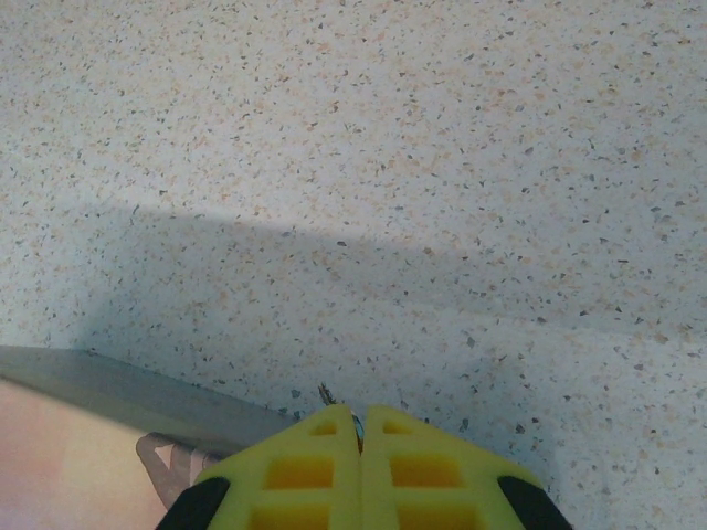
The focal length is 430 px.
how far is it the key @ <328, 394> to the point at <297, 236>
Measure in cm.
Approximately 7.4 centimetres.

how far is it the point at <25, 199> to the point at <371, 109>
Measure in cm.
Approximately 22.2 centimetres.

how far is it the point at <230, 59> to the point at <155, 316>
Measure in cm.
Approximately 15.0 centimetres.

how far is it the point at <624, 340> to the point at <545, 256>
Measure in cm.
Approximately 4.2 centimetres.

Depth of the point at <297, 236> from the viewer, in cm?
Approximately 20.7 centimetres.

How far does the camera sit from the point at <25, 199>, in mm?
Approximately 265 millimetres.

